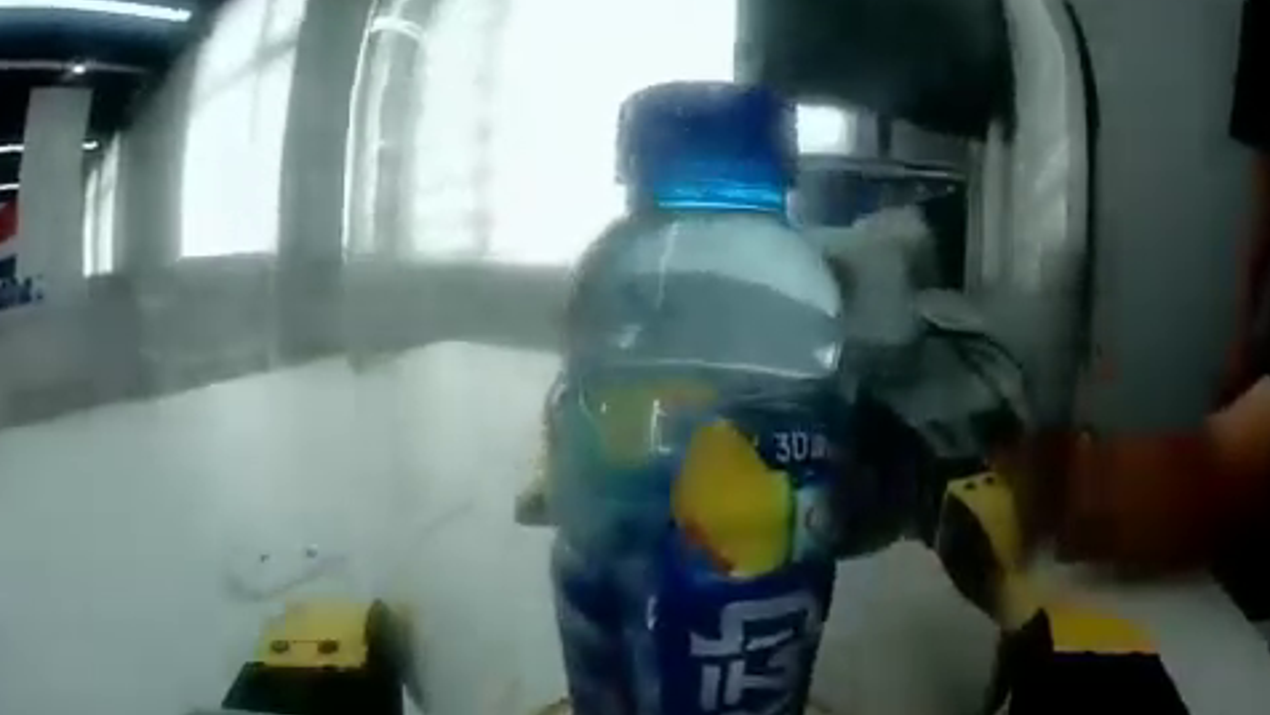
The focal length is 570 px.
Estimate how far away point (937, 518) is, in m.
0.167
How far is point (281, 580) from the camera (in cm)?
25.5
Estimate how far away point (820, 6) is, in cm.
79.4
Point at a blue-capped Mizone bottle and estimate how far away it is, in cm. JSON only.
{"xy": [700, 409], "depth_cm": 9.5}
